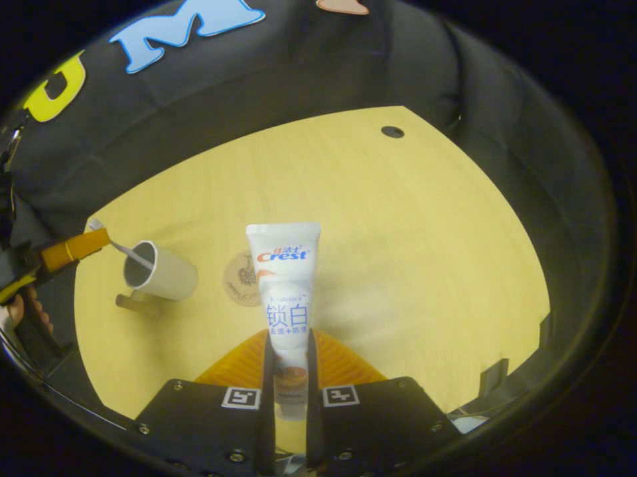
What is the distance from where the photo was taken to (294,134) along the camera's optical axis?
0.467 meters

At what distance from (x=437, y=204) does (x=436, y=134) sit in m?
0.264

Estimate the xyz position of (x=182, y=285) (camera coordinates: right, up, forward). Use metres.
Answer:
(-0.202, -0.078, 0.275)

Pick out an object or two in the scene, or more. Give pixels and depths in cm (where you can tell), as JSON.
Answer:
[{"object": "toothpaste", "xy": [283, 292], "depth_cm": 11.2}, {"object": "cup", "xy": [159, 271], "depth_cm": 22.6}, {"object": "toothbrush", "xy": [129, 252]}, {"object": "coaster", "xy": [240, 281], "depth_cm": 29.7}, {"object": "counter", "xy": [394, 252], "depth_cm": 30.3}]

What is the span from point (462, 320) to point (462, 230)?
161 millimetres

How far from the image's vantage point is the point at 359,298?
27.7 cm

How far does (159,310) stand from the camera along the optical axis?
282mm

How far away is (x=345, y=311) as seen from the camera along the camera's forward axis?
0.270 m

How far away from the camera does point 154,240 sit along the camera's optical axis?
356 millimetres

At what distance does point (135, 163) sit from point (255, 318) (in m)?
0.637

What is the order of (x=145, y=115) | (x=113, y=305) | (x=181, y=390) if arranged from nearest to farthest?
(x=181, y=390) → (x=113, y=305) → (x=145, y=115)

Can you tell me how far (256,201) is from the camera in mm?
371

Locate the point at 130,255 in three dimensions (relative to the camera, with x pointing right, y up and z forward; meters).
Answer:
(-0.247, -0.019, 0.210)

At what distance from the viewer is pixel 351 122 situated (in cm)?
46.9

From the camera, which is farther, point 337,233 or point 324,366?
point 337,233

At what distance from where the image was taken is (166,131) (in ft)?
1.379

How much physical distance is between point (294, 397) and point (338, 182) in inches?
13.99
